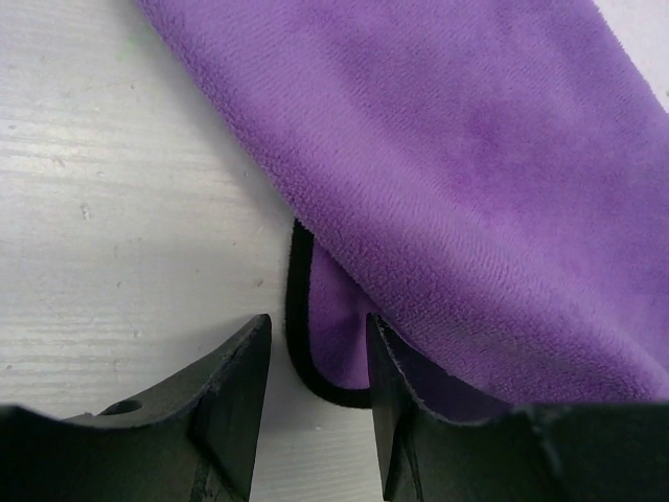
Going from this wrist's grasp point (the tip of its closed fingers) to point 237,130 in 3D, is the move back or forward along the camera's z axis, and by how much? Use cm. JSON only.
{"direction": "back", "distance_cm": 2.1}

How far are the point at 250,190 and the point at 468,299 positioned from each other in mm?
85

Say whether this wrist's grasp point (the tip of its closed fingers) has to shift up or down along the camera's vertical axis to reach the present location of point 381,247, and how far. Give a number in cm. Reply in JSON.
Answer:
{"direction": "up", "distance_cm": 2.7}

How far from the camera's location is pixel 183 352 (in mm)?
142

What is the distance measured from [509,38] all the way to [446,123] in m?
0.05

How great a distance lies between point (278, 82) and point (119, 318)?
92mm

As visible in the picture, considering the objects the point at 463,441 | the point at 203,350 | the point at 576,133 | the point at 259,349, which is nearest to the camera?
the point at 463,441

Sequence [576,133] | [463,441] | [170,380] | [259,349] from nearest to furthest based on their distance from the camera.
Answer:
[463,441], [170,380], [259,349], [576,133]

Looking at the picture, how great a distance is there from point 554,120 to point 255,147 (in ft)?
0.39

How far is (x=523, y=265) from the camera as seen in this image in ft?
0.46

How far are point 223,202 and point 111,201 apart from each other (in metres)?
0.04

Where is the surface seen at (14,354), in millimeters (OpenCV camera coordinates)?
(-102, 31, 126)

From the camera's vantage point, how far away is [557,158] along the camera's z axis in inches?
6.44

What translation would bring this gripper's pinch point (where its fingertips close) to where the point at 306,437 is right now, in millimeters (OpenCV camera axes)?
(-5, 47, 9)

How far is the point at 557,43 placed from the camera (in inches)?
6.41

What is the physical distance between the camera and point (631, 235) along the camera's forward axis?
0.589 feet

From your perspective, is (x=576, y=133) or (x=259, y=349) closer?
(x=259, y=349)

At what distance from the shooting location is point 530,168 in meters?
0.16

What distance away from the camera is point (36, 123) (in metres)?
0.12

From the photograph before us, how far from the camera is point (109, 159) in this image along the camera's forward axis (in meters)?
0.13

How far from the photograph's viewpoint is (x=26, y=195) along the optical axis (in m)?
0.12

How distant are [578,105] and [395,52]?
82 mm

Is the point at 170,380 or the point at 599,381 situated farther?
the point at 599,381

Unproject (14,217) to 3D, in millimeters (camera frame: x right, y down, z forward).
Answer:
(-101, -12, 124)

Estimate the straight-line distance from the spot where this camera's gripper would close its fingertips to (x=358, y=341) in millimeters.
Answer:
17

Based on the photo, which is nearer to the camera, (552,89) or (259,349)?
(259,349)

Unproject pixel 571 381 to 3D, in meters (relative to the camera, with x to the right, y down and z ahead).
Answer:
(0.084, 0.047, 0.148)
